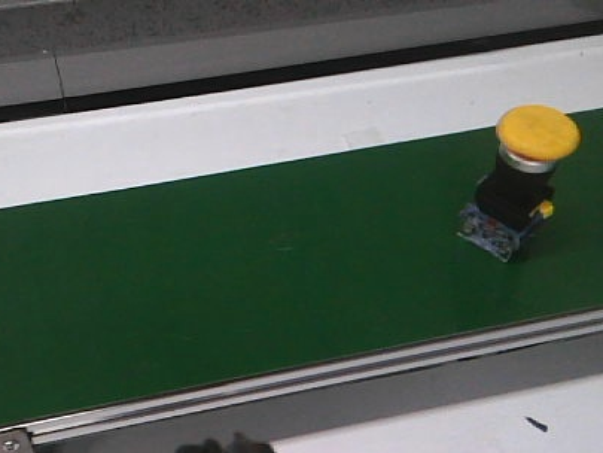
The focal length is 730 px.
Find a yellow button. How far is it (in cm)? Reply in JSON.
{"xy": [538, 133], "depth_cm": 36.5}
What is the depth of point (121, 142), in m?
0.580
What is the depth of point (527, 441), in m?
0.418
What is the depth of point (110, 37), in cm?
55.7
